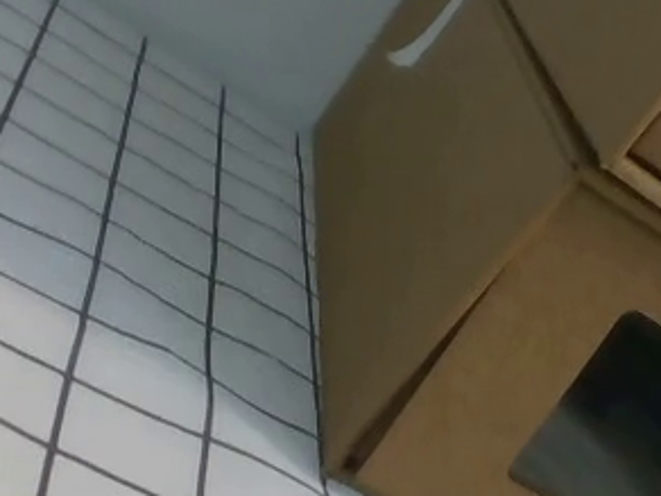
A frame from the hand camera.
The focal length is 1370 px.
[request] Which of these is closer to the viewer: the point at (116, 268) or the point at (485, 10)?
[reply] The point at (116, 268), by the look of it.
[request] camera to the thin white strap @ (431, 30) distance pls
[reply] It's roughly 21.5in from the lens.
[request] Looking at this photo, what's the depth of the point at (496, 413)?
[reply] That's 14.8in.
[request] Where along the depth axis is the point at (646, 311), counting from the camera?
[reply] Estimated at 14.4in.
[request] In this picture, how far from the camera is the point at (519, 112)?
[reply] Looks like 16.1in.
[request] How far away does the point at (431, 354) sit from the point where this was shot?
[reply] Looks like 14.6in.
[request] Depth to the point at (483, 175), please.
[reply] About 15.9in.
